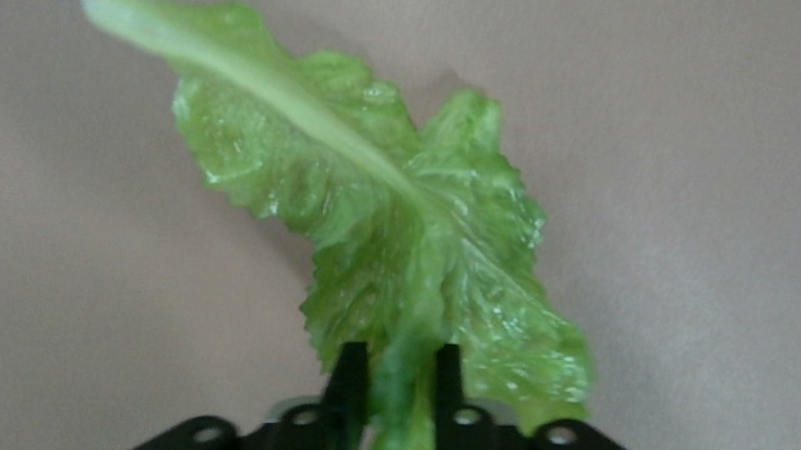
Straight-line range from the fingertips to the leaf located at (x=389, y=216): 55 millimetres.
